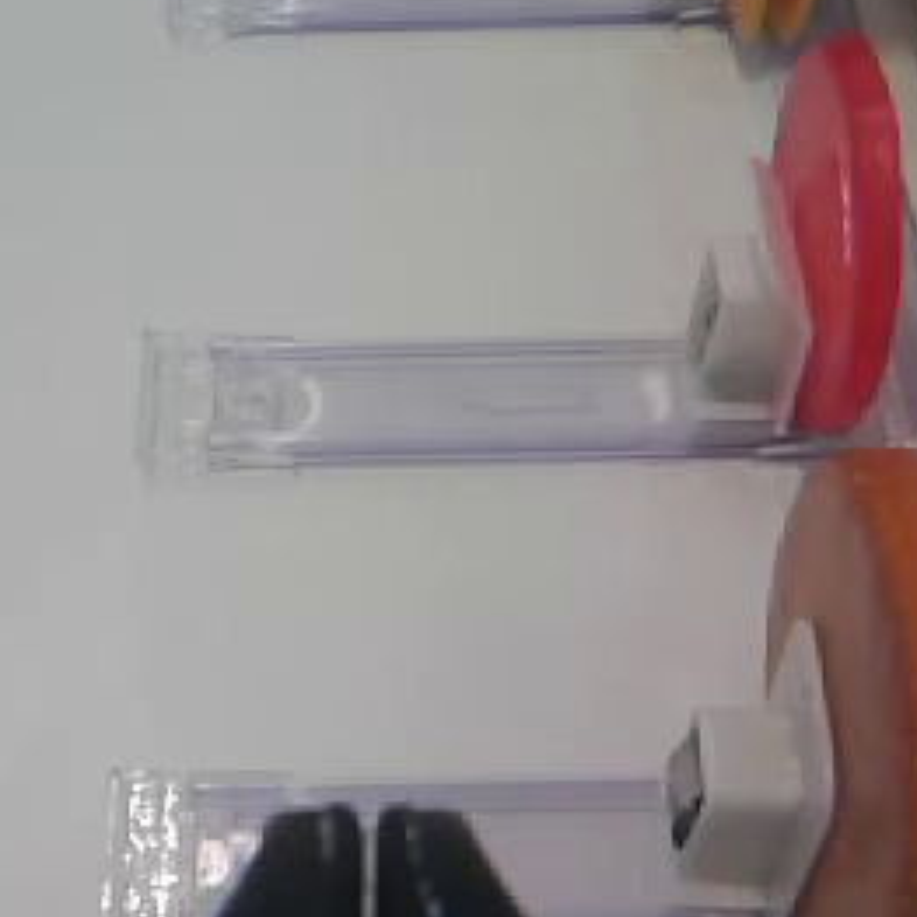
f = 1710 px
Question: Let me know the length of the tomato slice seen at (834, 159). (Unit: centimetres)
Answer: 7.7 centimetres

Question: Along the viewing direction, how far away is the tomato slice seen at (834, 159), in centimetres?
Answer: 33.1 centimetres

